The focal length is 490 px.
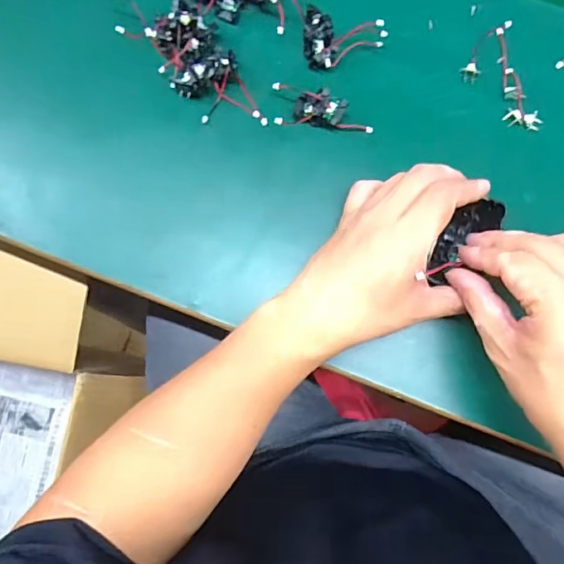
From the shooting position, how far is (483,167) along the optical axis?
40.6 centimetres

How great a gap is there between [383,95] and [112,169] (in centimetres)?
23.1

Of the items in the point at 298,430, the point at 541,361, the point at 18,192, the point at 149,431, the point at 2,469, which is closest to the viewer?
the point at 541,361

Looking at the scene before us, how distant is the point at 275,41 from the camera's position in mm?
401

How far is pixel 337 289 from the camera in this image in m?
0.321

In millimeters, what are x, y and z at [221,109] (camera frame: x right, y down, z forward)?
(-49, -141, 398)

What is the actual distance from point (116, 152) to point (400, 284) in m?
0.252

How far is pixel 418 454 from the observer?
1.618ft

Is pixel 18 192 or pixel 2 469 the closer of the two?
pixel 18 192

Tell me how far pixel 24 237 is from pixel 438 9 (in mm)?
388

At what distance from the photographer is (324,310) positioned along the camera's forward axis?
321 mm

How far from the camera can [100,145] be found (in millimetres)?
400

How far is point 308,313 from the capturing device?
32.5 cm

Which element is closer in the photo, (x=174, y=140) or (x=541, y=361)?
(x=541, y=361)

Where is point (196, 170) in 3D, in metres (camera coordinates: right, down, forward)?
(-0.070, -0.092, 0.403)

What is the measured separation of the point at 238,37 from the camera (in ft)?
1.321

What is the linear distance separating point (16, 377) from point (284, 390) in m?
0.470

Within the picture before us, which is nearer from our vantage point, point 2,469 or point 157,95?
point 157,95

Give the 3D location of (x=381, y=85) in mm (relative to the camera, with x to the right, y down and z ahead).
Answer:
(81, -161, 399)

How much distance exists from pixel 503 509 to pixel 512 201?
0.999ft

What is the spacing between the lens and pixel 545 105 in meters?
0.396

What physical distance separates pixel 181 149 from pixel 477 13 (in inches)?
10.52

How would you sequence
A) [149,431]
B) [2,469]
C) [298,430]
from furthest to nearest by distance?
[2,469] > [298,430] > [149,431]
